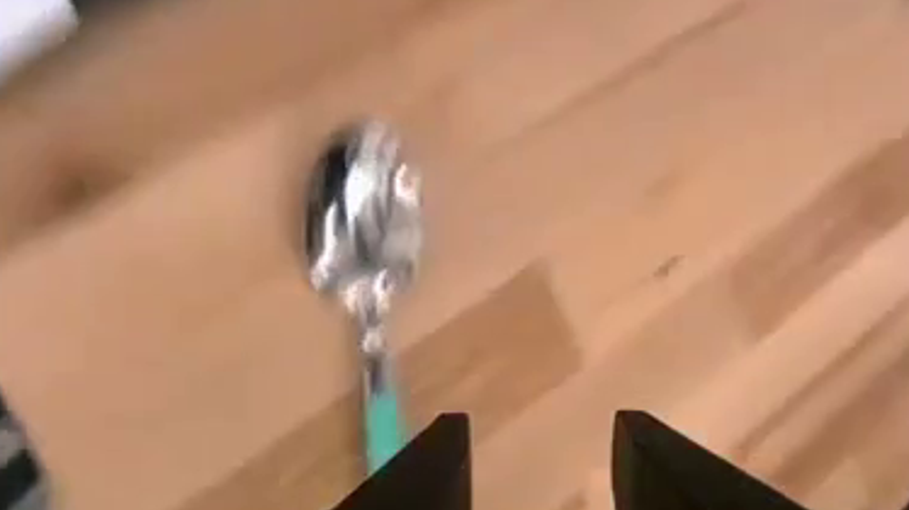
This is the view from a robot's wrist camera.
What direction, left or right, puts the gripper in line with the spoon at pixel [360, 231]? left
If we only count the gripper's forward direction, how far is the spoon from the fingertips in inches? roughly 5.8 in
